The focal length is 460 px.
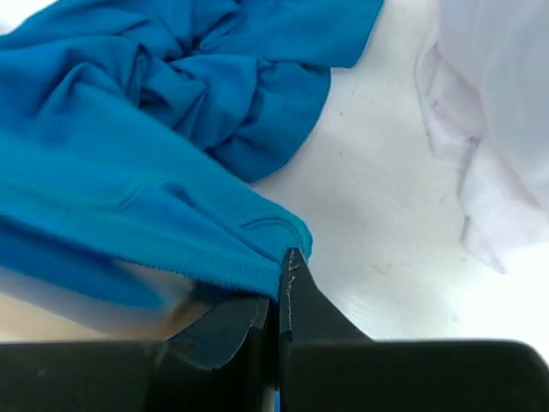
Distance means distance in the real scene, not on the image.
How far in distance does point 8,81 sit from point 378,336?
10.10 inches

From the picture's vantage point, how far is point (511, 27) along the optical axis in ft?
0.48

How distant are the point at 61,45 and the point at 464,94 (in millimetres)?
245

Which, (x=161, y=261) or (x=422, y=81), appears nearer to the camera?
(x=161, y=261)

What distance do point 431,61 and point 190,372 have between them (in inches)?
11.94

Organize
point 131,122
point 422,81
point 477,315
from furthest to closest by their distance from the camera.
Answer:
point 422,81 → point 477,315 → point 131,122

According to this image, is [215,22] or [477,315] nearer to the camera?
[477,315]

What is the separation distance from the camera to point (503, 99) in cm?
16.7

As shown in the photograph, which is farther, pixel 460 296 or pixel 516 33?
pixel 460 296

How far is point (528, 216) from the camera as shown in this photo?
0.879 ft

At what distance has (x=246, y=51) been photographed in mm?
308

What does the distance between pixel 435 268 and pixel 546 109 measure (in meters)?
0.16

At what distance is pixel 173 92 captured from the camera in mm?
287

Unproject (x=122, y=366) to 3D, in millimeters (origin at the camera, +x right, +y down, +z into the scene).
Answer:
(-11, 12, 33)

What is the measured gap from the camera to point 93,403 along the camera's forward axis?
32 millimetres

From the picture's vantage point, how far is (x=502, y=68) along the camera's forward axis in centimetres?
15.9

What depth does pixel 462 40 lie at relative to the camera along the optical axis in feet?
0.79

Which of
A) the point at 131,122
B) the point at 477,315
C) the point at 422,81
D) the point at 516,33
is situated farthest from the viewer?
the point at 422,81

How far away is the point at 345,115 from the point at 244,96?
2.78 inches

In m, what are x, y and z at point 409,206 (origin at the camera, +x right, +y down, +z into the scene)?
(0.088, 0.000, 0.291)

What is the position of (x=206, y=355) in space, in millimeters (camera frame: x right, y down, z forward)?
(-10, 22, 69)

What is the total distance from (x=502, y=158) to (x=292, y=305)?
22.4 cm

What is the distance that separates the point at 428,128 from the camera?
0.969ft
